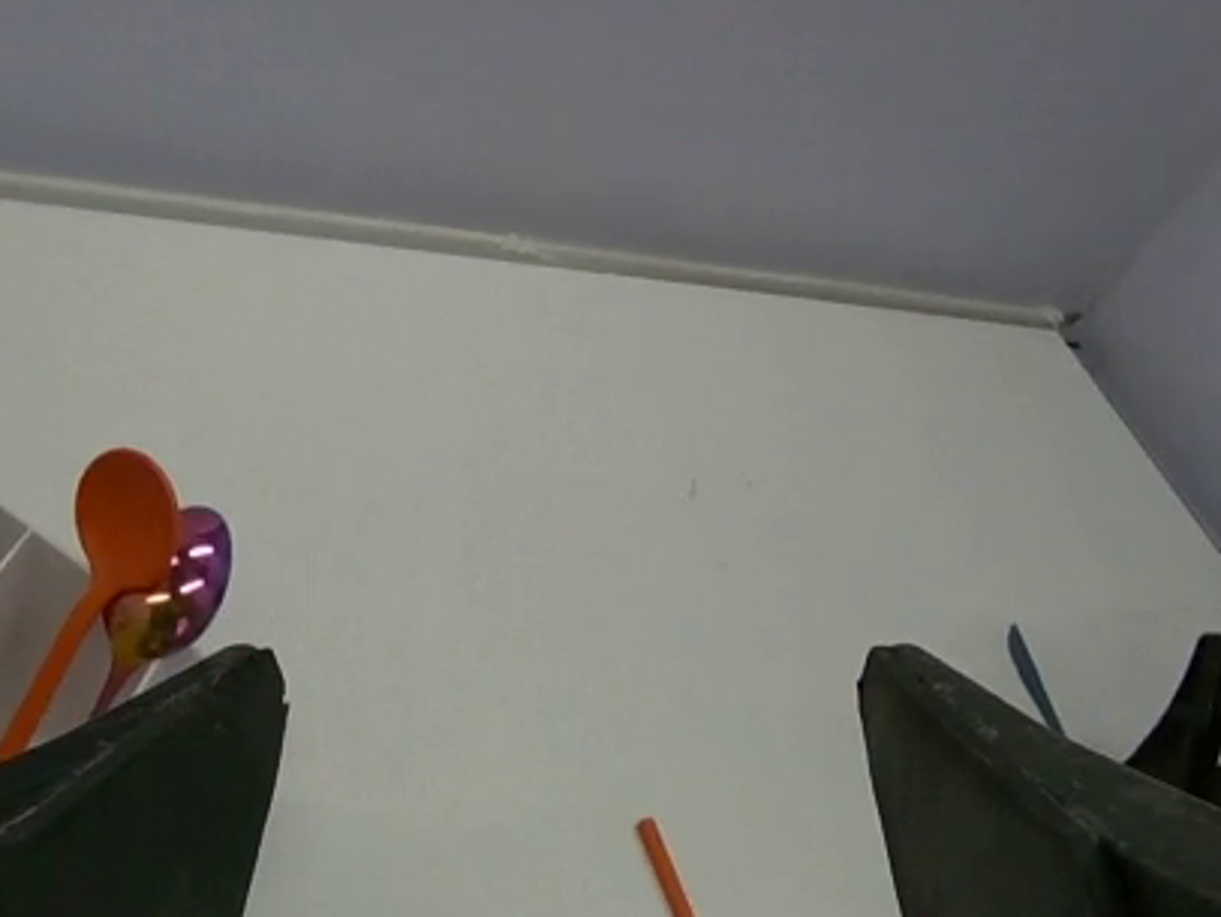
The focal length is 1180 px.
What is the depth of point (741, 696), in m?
0.588
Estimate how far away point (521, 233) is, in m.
0.799
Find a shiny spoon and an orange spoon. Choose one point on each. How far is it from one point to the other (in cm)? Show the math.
Shiny spoon: pixel (163, 620), depth ≈ 36.8 cm
Orange spoon: pixel (121, 506), depth ≈ 35.6 cm
Difference in the image plane ≈ 3.7 cm
Depth difference = 36.8 - 35.6 = 1.2 cm
Total distance = √(difference in the image plane² + depth difference²) = √(3.7² + 1.2²) = 3.9 cm
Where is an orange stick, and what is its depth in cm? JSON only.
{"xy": [651, 831], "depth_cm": 51.0}
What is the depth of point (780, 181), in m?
0.833
